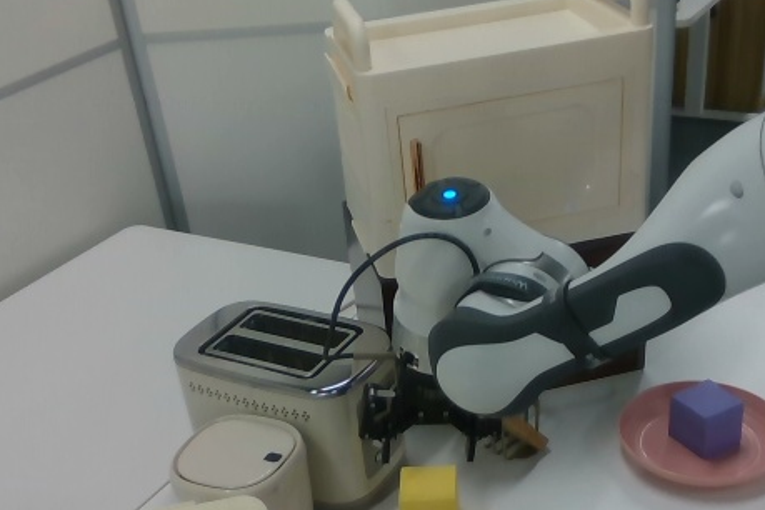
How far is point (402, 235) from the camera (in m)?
0.871
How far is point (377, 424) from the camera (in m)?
1.066
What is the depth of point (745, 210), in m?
0.673
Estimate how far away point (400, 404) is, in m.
1.027
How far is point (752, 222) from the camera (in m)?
0.674
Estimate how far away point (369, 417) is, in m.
1.036
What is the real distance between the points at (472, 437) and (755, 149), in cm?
48.6
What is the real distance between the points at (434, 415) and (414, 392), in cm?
6.3
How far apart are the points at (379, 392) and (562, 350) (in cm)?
31.4
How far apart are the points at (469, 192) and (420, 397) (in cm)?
22.5
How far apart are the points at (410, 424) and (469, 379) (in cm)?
25.4
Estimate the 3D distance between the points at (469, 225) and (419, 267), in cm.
6.0
